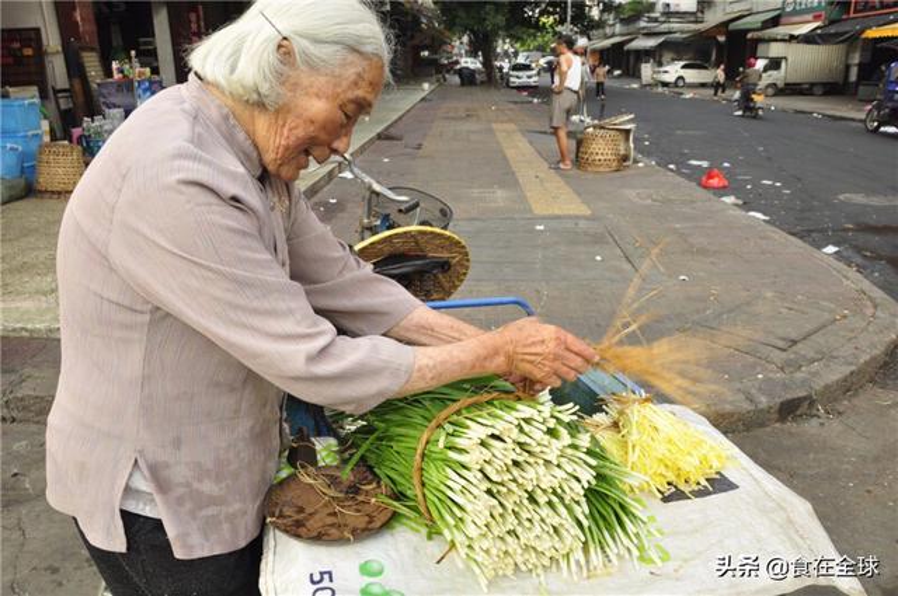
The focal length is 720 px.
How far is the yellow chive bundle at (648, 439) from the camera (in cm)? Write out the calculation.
Opposite edges: (607, 397), (708, 488)
True span ≈ 33.0 cm
Span in pixels = √((708 − 607)² + (488 − 397)²) = 136 px
Distance from the camera = focal length × true span ÷ span in pixels = 720 × 33.0 ÷ 136 = 174.7 cm
